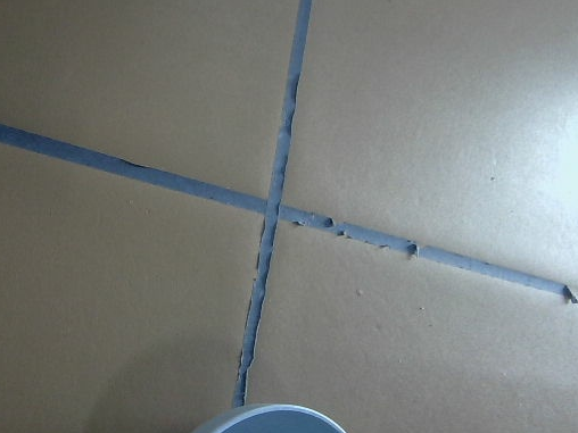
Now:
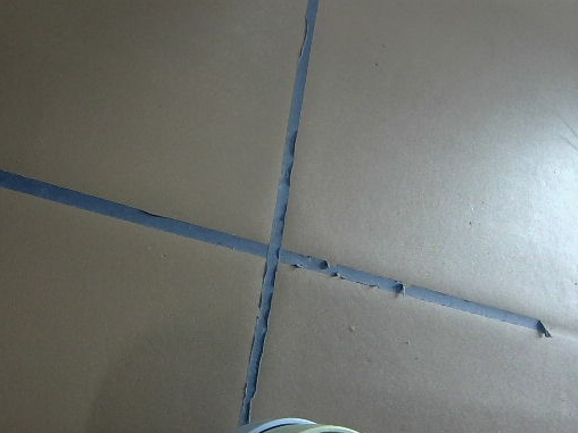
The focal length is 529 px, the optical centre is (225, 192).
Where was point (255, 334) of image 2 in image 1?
[252, 298]
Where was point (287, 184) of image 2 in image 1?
[288, 133]
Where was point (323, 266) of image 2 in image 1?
[328, 224]
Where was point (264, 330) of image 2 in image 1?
[262, 293]
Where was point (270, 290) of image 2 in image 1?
[268, 250]
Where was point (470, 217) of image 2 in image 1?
[492, 172]
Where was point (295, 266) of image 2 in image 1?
[296, 224]
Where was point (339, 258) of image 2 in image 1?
[346, 215]
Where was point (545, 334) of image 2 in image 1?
[572, 300]
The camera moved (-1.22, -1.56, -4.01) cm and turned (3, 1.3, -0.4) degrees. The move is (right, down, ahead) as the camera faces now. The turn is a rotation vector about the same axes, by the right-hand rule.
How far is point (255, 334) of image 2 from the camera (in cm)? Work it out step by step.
Same point in image 1: (252, 298)
Lens distortion: small
Corrected for the turn = (252, 298) rotated by (-3, -1.3, 0.4) degrees = (239, 327)
Disparity in x = 239 - 255 = -16 px
Pixels from centre = 239 - 225 = 14 px
Depth = (focal length × move right - pixels from centre × move ahead) / disparity = (529 × (-1.22) - 14 × (-4.01)) / (-16) = (-645.38 - (-56.14)) / (-16) = -589.24 / (-16) = 36.8 cm
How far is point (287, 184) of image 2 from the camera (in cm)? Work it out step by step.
Same point in image 1: (288, 133)
Lens distortion: small
Corrected for the turn = (288, 133) rotated by (-3, -1.3, 0.4) degrees = (276, 161)
Disparity in y = 161 - 184 = -23 px
Pixels from centre = 161 - 192 = -31 px
Depth = (focal length × move down - pixels from centre × move ahead) / disparity = (529 × (-1.56) - (-31) × (-4.01)) / (-23) = (-825.24 - 124.31) / (-23) = -949.55 / (-23) = 41.3 cm
